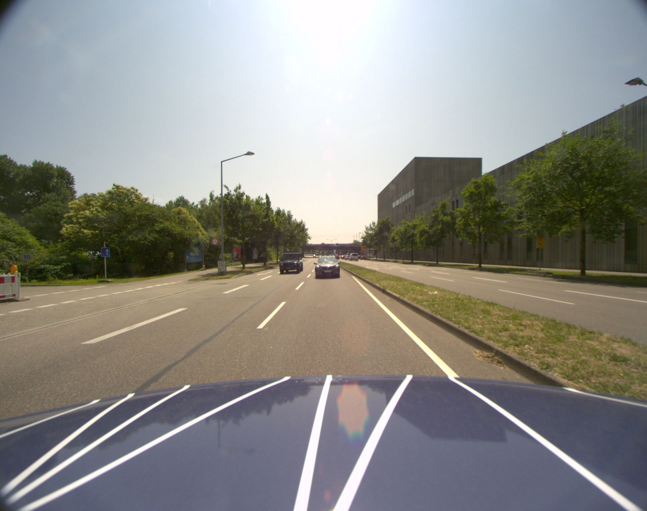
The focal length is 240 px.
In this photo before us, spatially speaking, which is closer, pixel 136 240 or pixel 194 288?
pixel 194 288

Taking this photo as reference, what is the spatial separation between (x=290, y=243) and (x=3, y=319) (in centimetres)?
5145

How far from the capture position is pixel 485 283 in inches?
509

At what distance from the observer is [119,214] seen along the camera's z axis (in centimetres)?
2132

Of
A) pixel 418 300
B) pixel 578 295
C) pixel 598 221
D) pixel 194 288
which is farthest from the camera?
pixel 598 221

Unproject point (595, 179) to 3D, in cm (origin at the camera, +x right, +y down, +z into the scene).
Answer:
(1789, -497, 1512)

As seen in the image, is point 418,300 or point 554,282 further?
point 554,282

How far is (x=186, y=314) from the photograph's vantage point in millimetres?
7420

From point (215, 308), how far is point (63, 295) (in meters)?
9.87

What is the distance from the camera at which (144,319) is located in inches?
274

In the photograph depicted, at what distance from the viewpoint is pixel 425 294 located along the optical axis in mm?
8017

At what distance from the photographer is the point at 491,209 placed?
24891 mm

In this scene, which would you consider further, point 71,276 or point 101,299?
point 71,276

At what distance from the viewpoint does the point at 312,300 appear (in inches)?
349

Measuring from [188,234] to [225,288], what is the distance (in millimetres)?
14477

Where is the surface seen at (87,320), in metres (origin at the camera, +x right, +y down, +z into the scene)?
(-6.79, 1.88, 6.98)

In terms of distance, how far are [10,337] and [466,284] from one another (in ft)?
54.7

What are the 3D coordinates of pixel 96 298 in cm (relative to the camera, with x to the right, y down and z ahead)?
(-996, 190, 1067)

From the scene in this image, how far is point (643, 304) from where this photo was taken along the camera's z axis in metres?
7.61

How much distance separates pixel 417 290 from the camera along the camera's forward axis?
8793mm

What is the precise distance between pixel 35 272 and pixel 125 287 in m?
10.5

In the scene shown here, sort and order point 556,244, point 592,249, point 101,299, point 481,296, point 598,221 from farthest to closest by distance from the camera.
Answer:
point 556,244
point 592,249
point 598,221
point 101,299
point 481,296

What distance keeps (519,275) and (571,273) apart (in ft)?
14.4
